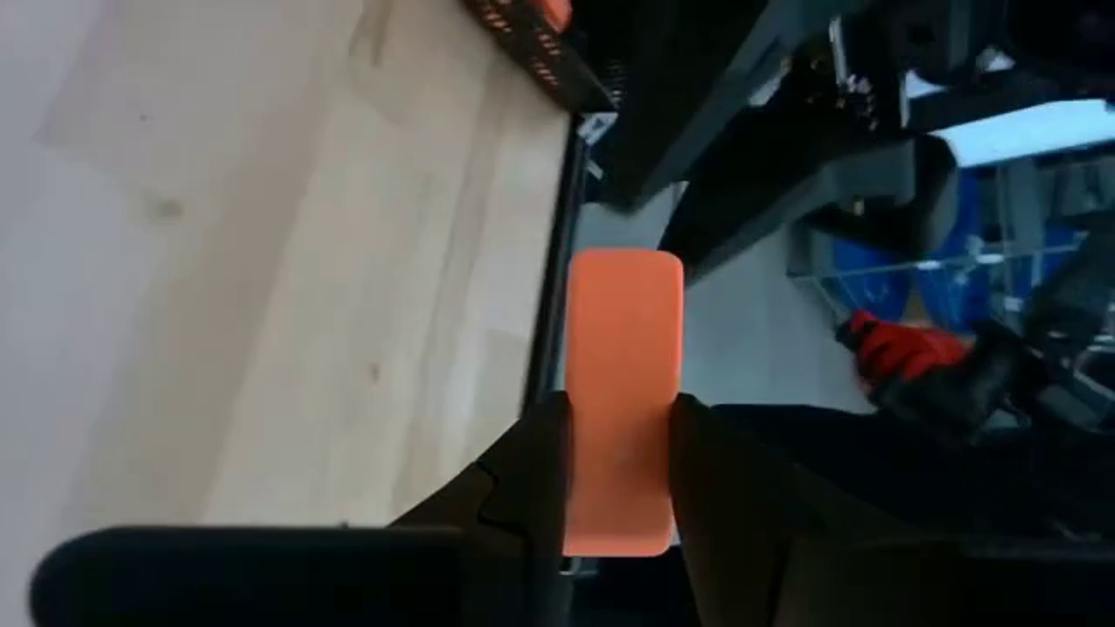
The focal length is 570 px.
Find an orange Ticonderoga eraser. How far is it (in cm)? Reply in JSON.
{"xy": [624, 281], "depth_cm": 10.2}
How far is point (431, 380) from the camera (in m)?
0.338
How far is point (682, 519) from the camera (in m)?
0.091
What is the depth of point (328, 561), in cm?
3.5
